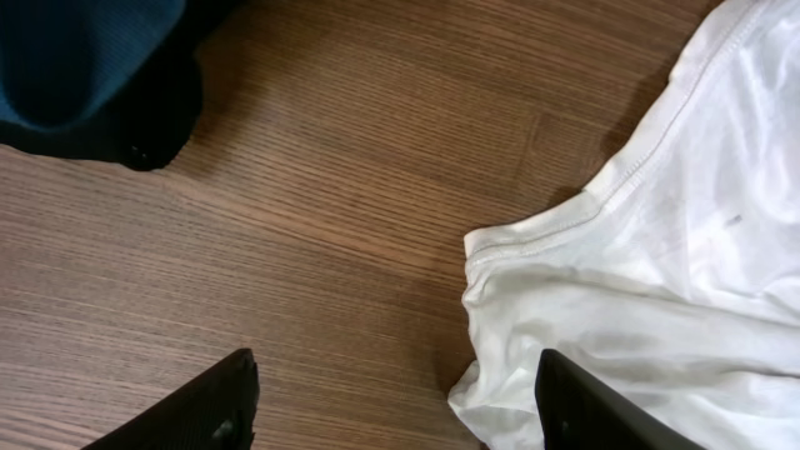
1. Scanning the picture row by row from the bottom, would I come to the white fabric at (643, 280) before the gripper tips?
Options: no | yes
no
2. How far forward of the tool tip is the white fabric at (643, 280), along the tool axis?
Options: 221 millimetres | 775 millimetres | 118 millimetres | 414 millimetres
118 millimetres
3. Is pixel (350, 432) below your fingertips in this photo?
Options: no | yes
yes
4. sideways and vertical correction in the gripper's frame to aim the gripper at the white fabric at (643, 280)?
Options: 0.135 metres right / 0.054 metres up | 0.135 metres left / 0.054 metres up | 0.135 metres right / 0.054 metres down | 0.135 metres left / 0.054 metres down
0.135 metres right / 0.054 metres down
